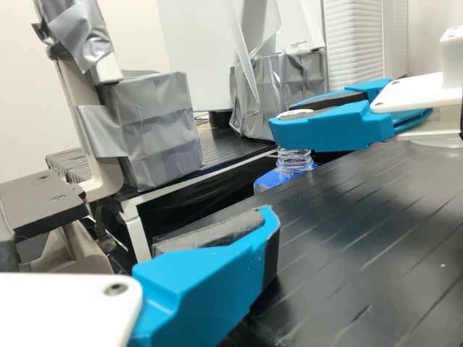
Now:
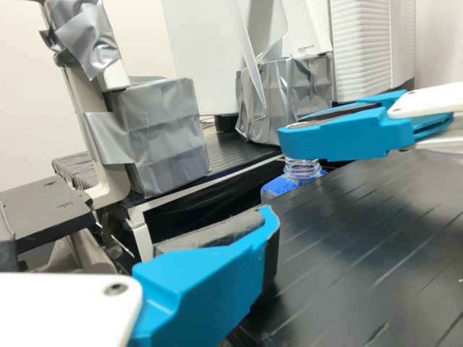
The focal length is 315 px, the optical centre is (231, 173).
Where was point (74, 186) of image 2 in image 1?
[67, 181]
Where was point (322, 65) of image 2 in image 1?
[315, 61]
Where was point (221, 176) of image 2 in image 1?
[215, 170]
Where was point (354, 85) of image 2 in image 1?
[346, 81]
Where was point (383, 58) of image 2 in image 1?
[375, 55]
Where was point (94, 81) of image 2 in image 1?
[87, 74]
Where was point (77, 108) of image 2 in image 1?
[70, 101]
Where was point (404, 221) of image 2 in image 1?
[391, 211]
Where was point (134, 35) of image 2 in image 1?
[129, 30]
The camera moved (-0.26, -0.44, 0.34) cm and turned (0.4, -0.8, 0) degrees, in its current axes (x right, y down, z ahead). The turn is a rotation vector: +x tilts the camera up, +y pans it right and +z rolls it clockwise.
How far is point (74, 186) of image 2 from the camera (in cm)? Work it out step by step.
Match in image 1: (67, 181)
Lens distortion: small
Corrected for the turn = (67, 181) rotated by (-0.4, 0.8, 0) degrees = (73, 183)
Disparity in y = 183 − 186 = -3 px, too small to triangulate
Depth ≈ 54.1 cm
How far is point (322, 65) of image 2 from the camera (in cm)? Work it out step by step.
Match in image 1: (315, 61)
Lens distortion: small
Corrected for the turn = (315, 61) rotated by (-0.4, 0.8, 0) degrees = (320, 63)
Disparity in x = 320 − 322 = -2 px, too small to triangulate
Depth ≈ 42.0 cm
